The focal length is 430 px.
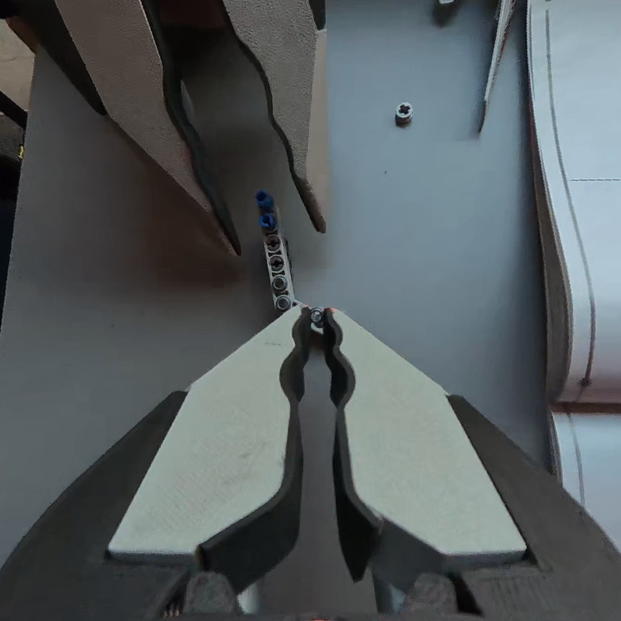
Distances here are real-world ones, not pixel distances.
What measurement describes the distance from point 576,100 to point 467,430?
0.161 m

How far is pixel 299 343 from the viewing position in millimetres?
116

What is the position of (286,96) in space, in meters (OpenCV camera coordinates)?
(-0.007, -0.067, 0.148)

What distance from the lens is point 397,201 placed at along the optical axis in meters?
0.189

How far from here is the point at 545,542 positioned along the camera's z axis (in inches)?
2.42

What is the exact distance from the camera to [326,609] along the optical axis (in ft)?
0.491

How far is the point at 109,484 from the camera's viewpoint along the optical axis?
0.072 meters

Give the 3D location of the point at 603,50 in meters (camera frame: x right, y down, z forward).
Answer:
(0.119, -0.103, 0.185)

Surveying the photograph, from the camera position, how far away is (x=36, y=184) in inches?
8.74

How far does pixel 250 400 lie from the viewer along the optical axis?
0.303 ft

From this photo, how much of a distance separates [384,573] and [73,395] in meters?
0.169

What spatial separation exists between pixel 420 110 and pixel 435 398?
150 mm

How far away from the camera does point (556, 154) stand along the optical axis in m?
0.170

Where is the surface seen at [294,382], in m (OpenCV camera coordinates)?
(-0.004, 0.019, 0.107)

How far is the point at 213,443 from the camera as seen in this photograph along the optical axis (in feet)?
0.265
